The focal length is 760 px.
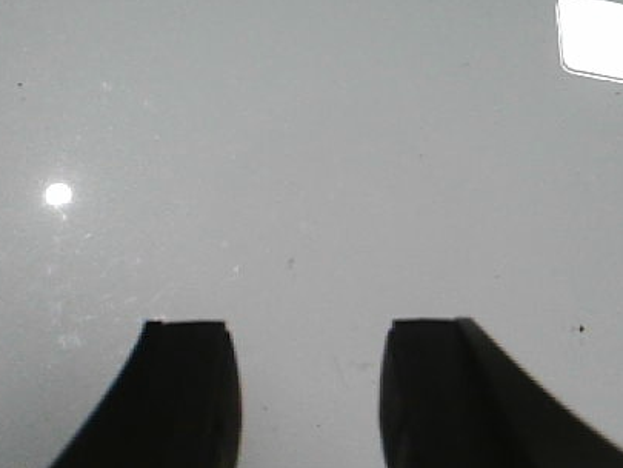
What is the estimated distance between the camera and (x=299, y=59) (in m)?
0.46

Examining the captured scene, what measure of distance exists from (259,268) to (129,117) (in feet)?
0.38

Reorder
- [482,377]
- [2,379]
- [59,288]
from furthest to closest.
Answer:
[59,288] → [2,379] → [482,377]

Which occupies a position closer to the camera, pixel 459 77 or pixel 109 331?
pixel 109 331

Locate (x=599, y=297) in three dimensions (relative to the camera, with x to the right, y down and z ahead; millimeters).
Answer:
(149, 33, 404)

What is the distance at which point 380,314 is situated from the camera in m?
0.38

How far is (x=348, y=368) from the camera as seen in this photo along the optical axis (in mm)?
364

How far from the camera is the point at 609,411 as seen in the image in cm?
37.4

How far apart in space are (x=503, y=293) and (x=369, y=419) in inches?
3.93

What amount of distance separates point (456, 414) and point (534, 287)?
32.3 cm

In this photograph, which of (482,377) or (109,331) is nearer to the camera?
(482,377)

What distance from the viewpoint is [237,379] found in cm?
11.5

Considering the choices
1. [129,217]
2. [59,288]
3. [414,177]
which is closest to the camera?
[59,288]

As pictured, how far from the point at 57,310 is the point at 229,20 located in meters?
0.21

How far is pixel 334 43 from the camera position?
469mm

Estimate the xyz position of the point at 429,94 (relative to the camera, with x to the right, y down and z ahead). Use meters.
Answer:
(0.072, -0.085, 0.459)

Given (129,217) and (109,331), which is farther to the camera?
(129,217)

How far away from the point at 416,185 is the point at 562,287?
0.09 meters

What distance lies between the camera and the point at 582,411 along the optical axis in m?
0.37

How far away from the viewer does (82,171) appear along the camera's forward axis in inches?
15.54

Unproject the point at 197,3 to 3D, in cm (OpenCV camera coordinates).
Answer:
(-7.2, -14.5, 46.9)

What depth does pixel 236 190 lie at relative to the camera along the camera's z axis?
404mm

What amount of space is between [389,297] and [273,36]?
185 mm
